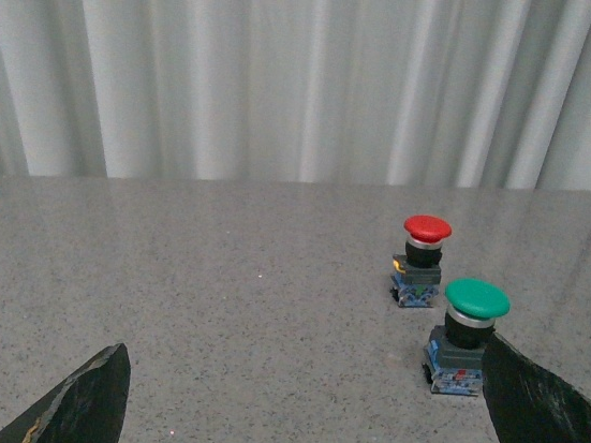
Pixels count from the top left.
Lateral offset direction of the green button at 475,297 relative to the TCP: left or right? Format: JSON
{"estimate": "right"}
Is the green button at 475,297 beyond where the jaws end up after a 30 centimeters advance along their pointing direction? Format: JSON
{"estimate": false}
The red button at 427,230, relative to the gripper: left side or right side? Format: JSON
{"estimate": "right"}
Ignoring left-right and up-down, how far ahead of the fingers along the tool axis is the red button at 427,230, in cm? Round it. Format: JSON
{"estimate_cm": 23}
